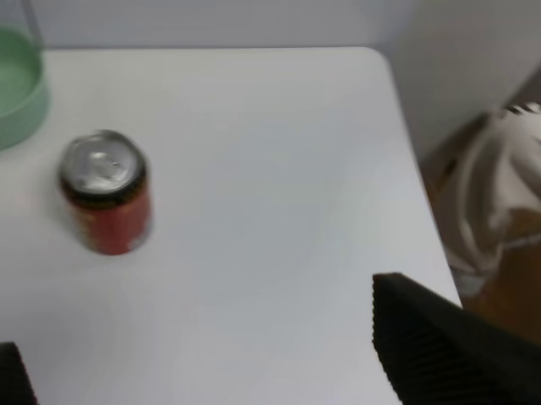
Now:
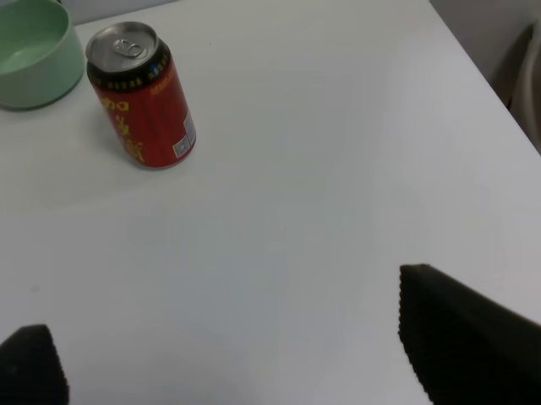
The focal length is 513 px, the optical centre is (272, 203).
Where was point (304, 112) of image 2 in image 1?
[273, 210]
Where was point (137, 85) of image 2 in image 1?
[108, 206]
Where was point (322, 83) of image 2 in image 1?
[298, 177]
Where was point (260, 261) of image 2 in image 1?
[196, 382]
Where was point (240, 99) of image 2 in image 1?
[213, 180]
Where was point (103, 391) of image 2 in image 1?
out of view
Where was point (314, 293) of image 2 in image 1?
out of view
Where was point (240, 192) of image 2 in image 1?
[192, 296]
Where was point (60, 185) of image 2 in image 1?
[9, 251]
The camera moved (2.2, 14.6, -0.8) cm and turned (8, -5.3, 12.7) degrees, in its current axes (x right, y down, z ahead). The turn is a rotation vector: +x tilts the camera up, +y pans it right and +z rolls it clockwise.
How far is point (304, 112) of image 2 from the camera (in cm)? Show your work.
Match in image 1: (273, 210)
Lens distortion: small
With the camera's turn undone = (273, 210) rotated by (-8, 5.3, -12.7) degrees = (330, 276)
Shift in y = 276 - 112 = 164 px
Pixels from centre = 276 - 203 = 73 px
Depth = (focal length × move down - pixels from centre × move ahead) / shift = (513 × 14.6 - 73 × (-0.8)) / 164 = (7489.8 - (-58.4)) / 164 = 7548.2 / 164 = 46.0 cm
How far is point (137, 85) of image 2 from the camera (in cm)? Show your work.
Match in image 1: (108, 206)
Lens distortion: small
With the camera's turn undone = (108, 206) rotated by (-8, 5.3, -12.7) degrees = (169, 307)
Shift in y = 307 - 85 = 222 px
Pixels from centre = 307 - 203 = 104 px
Depth = (focal length × move down - pixels from centre × move ahead) / shift = (513 × 14.6 - 104 × (-0.8)) / 222 = (7489.8 - (-83.2)) / 222 = 7573 / 222 = 34.1 cm
